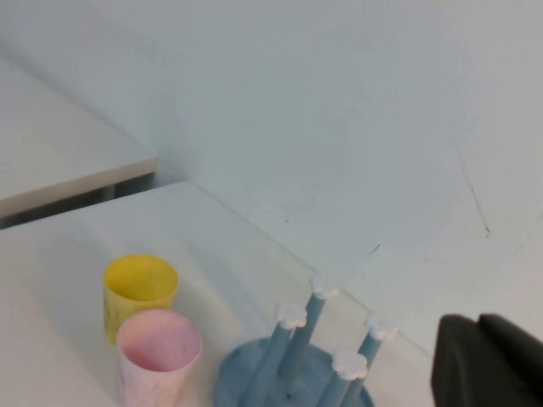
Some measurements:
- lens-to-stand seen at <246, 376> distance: 56.6 cm.
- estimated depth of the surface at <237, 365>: 57.6 cm.
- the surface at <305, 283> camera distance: 71.9 cm.
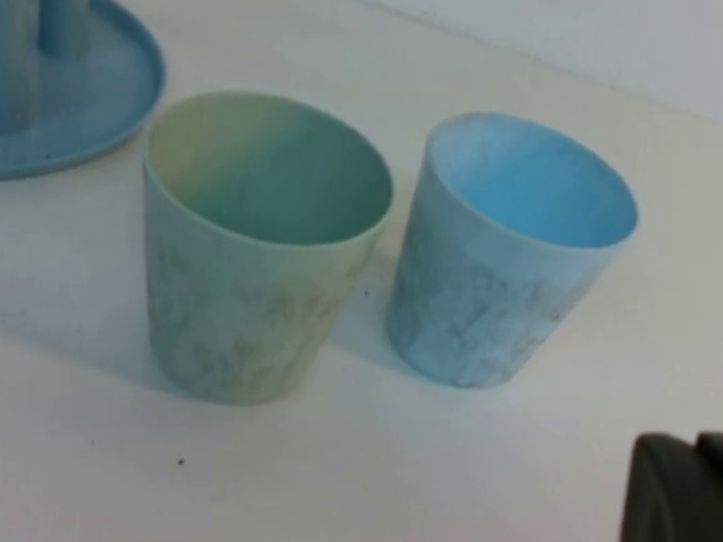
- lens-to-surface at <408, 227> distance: 30.0 cm.
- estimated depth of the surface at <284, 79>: 46.0 cm.
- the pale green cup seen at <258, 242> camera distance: 22.4 cm.
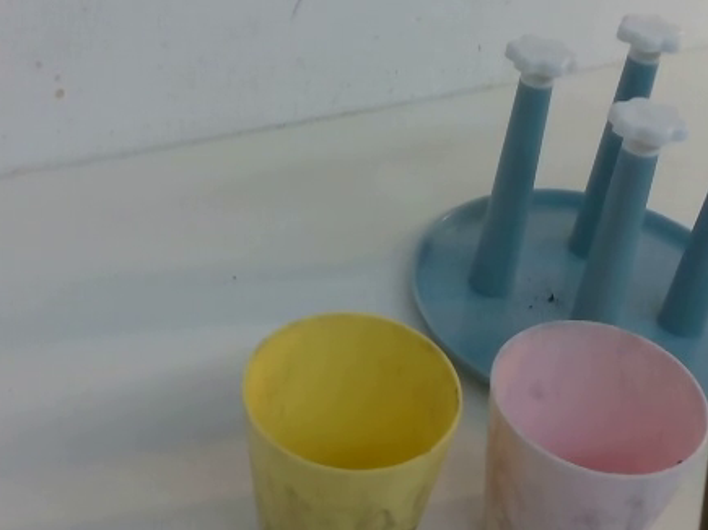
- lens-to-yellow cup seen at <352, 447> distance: 38.8 cm.
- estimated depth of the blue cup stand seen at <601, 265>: 46.1 cm.
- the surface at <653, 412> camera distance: 35.8 cm.
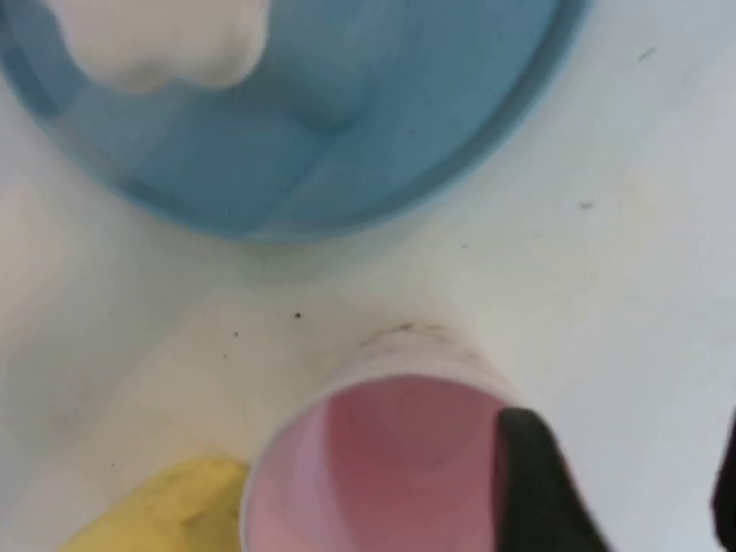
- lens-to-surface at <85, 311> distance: 25.2 cm.
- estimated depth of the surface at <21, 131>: 23.7 cm.
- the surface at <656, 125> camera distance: 22.7 cm.
